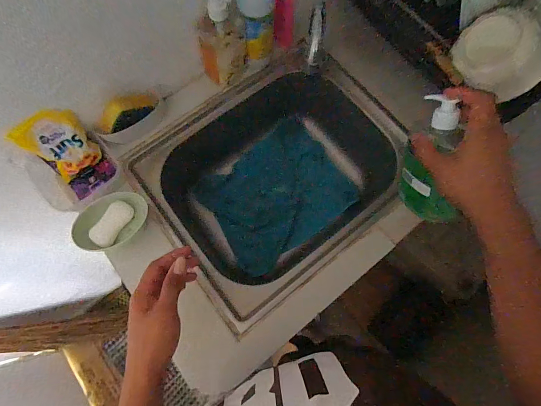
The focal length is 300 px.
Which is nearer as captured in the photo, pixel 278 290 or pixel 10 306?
pixel 278 290

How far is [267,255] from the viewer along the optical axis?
0.729m

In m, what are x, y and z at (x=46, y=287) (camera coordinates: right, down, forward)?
(-0.725, 0.274, 0.979)

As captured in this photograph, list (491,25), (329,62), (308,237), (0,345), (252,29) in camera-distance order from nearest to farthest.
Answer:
(491,25) < (252,29) < (329,62) < (308,237) < (0,345)

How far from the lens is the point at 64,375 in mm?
1190

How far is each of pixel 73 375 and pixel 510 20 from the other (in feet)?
5.502

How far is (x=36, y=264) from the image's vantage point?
935 millimetres

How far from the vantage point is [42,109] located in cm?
47.0

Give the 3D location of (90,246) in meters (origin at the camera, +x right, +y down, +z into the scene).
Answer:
(-0.293, 0.071, 0.494)

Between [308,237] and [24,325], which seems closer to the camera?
[308,237]

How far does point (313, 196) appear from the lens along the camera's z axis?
2.543ft

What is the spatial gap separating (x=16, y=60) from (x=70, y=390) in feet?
4.340

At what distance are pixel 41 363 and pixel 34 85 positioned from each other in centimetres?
111.6

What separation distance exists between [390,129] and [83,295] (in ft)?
3.863

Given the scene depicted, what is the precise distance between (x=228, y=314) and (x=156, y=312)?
17.7cm

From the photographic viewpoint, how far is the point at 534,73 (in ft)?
1.471

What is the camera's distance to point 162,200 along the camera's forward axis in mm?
579

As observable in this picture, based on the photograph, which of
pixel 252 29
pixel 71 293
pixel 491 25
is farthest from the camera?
pixel 71 293

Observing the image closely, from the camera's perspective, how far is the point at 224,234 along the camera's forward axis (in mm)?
726

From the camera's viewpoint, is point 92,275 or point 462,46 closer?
point 462,46

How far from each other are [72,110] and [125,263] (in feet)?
0.870

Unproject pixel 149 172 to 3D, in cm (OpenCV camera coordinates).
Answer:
(-23.5, -5.9, 59.0)

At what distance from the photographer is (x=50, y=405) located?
1.140m
